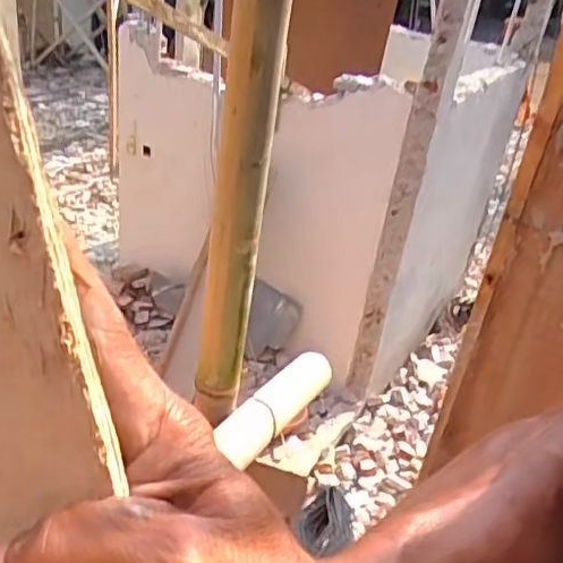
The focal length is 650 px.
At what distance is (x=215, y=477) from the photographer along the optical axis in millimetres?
189

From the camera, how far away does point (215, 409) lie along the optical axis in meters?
0.84

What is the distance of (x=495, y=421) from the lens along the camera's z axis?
88.5 centimetres

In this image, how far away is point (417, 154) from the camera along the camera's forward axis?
9.361 feet

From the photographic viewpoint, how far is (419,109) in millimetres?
2748

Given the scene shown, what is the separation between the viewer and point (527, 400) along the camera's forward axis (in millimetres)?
852

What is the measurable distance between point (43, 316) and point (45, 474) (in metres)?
0.05

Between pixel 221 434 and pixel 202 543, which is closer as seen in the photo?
pixel 202 543

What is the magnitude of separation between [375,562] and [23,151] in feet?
0.58

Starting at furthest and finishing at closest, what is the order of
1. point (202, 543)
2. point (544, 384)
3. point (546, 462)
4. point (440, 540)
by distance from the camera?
point (544, 384) > point (546, 462) > point (440, 540) > point (202, 543)

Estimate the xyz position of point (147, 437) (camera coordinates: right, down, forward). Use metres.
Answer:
(-0.039, 0.046, 0.189)

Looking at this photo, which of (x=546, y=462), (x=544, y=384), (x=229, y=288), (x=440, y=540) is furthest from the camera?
(x=544, y=384)

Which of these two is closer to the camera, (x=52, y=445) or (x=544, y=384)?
(x=52, y=445)

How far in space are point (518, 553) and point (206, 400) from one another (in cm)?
58.6

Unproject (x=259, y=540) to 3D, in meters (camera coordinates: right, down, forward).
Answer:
(-0.006, 0.074, 0.185)

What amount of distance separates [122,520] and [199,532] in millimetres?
21

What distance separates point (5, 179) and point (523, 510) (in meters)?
0.25

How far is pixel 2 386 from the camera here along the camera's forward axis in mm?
189

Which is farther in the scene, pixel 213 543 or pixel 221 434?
pixel 221 434

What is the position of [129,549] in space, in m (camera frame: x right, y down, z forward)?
(-0.039, 0.068, 0.164)

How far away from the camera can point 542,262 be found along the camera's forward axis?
782mm

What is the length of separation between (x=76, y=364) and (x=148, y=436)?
31 mm

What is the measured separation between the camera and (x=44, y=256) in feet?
0.58
